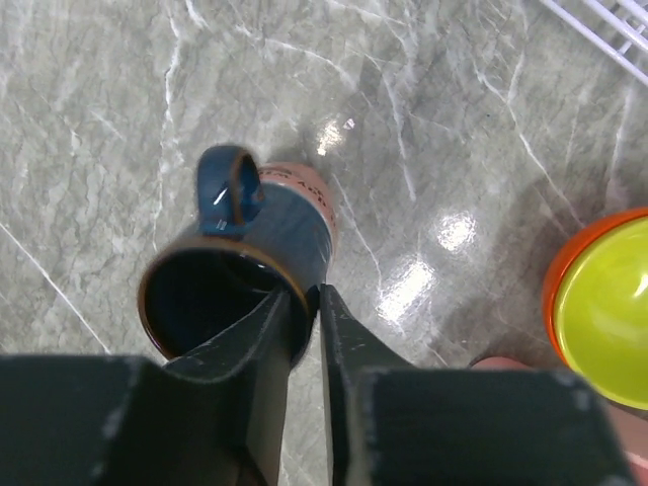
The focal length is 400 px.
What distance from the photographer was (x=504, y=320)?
28.9 centimetres

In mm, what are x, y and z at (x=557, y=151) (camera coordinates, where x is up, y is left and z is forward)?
(61, -152, 254)

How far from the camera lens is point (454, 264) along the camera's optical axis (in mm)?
281

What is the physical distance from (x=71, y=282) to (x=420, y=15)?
317 mm

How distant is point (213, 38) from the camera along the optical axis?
25.1cm

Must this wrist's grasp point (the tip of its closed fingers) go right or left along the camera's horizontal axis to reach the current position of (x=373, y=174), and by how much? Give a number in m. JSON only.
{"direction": "right", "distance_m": 0.040}

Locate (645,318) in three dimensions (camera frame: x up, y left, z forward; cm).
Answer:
(-4.5, -20.1, 24.4)

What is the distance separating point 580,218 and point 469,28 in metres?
0.14

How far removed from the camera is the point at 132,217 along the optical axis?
0.952ft

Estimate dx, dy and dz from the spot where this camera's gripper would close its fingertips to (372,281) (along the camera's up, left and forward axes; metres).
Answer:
(-0.009, -0.042, 0.140)

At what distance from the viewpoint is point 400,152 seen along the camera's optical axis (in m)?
0.26

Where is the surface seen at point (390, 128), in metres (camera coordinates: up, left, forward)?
(0.077, -0.044, 0.258)

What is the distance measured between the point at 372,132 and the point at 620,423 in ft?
0.84

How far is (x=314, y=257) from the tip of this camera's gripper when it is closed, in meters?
0.02

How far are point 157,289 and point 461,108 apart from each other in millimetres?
210

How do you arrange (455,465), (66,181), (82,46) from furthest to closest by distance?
(66,181), (82,46), (455,465)

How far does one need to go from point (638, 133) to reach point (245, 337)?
28.2 centimetres

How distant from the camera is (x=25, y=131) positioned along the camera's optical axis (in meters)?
0.28

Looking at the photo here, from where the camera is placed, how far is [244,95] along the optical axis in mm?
259

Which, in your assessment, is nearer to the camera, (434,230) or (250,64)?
(250,64)

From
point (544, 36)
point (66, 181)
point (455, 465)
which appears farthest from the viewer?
point (66, 181)

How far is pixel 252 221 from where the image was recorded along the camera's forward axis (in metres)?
0.14

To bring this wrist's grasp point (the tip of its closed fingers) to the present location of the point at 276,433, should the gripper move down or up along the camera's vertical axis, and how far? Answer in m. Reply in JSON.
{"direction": "down", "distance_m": 0.032}

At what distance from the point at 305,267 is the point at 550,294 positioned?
6.26 inches

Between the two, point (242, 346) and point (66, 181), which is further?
point (66, 181)

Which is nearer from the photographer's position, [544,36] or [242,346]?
[242,346]

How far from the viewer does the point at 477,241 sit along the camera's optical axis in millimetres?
274
